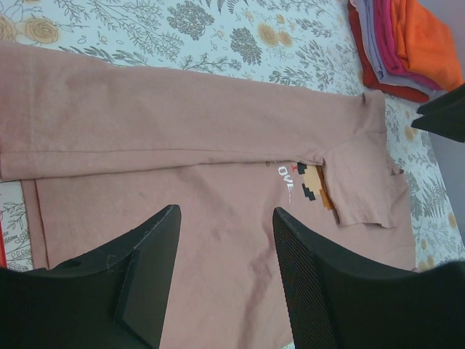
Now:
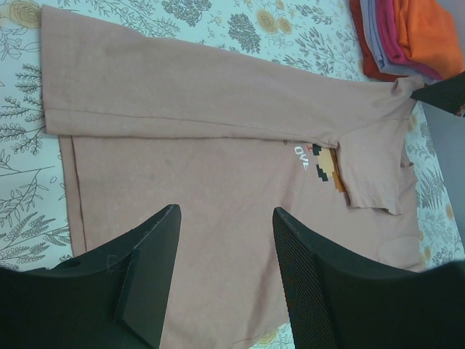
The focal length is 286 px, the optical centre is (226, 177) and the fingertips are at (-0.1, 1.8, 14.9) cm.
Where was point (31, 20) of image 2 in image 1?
[45, 36]
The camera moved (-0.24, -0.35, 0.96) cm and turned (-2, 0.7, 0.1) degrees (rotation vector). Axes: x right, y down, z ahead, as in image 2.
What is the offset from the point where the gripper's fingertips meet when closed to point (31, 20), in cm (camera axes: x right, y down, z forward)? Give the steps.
Match in image 1: (45, 36)
Lens distortion: small
With the camera's turn undone = (45, 36) rotated by (2, -0.7, -0.1) degrees = (36, 23)
Disparity in x = 36 - 31 = 5 px, too small to triangulate
Depth by eye: about 25.3 cm
Right of the camera: about -17.5 cm
Down from the camera: about -14.0 cm
From the fingertips = (right, down, depth) - fingertips = (-17.5, -14.0, 25.3) - (-0.1, 1.8, 14.9) = (-17.4, -15.8, 10.4) cm
Between the fingers? no
